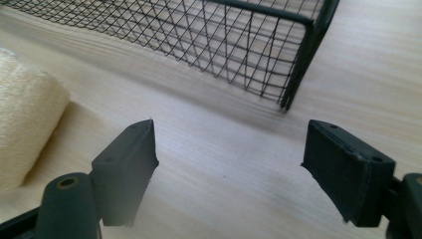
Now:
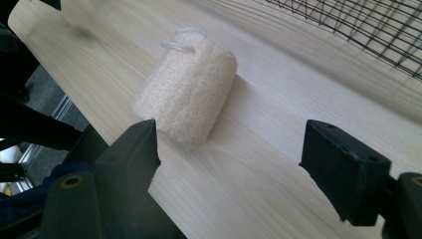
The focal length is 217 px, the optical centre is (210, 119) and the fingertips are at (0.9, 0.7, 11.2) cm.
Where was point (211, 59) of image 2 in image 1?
[12, 77]
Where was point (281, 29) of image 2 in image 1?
[120, 56]
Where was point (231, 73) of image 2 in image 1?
[53, 95]
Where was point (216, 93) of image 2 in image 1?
[21, 115]
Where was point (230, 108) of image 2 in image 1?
[65, 139]
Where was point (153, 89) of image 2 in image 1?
out of view
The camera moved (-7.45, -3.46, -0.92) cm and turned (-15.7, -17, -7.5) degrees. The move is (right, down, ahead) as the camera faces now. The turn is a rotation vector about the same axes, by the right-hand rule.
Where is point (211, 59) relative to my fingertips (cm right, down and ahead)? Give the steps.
In image 1: (12, 77)
Lens distortion: small
Corrected for the turn = (12, 77) rotated by (15.7, 17, 7.5) degrees = (104, 5)
Disparity in x = 104 - 211 = -107 px
Pixels from centre = 104 - 210 = -106 px
Depth = (focal length * move right - pixels from centre * move ahead) / disparity = (217 * (-7.45) - (-106) * (-0.92)) / (-107) = (-1616.65 - 97.52) / (-107) = -1714.17 / (-107) = 16.0 cm
Right of the camera = (x - centre x) * depth / focal length = (211 - 210) * 16.0 / 217 = 0.1 cm
Down from the camera = (y - centre y) * depth / focal length = (59 - 119) * 16.0 / 217 = -4.4 cm
From the fingertips = (right, down, depth) - fingertips = (0.1, -4.4, 16.0) - (0.9, 0.7, 11.2) = (-0.8, -5.1, 4.8) cm
Between the fingers? no
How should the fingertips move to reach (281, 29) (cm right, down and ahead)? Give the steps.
In image 1: (120, 56)
Lens distortion: small
Corrected for the turn = (120, 56) rotated by (15.7, 17, 7.5) degrees = (196, -17)
Disparity in x = 196 - 281 = -85 px
Pixels from centre = 196 - 210 = -14 px
Depth = (focal length * move right - pixels from centre * move ahead) / disparity = (217 * (-7.45) - (-14) * (-0.92)) / (-85) = (-1616.65 - 12.88) / (-85) = -1629.53 / (-85) = 19.2 cm
Right of the camera = (x - centre x) * depth / focal length = (281 - 210) * 19.2 / 217 = 6.3 cm
Down from the camera = (y - centre y) * depth / focal length = (29 - 119) * 19.2 / 217 = -8.0 cm
From the fingertips = (right, down, depth) - fingertips = (6.3, -8.0, 19.2) - (0.9, 0.7, 11.2) = (5.4, -8.7, 8.0) cm
Between the fingers? no
